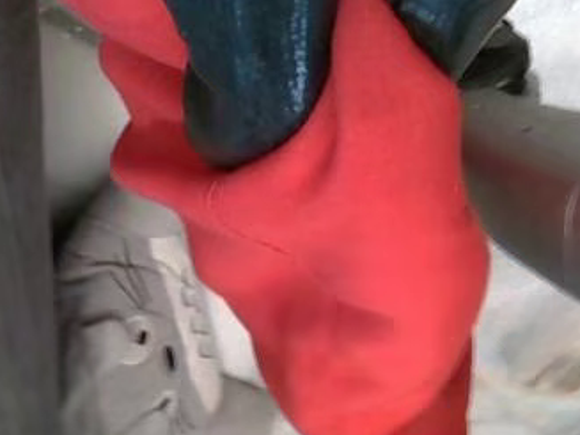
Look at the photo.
Operator: Estimate depth: pixel (128,249). Give it in cm.
Robot: It's about 84.0 centimeters away.
Operator: I'm trying to figure out if pixel (2,304) or pixel (350,29) is closer to the camera. Which?
Robot: Pixel (350,29) is closest.
Operator: distance from camera to pixel (359,125)? Give it in cm.
Robot: Estimated at 6.4 centimeters.
Operator: What's the camera's distance to pixel (548,384)? Give it in cm.
Robot: About 118.3 centimeters from the camera.
Operator: Say which is more distant from the camera: pixel (371,208) or pixel (545,242).
Robot: Looks like pixel (545,242).
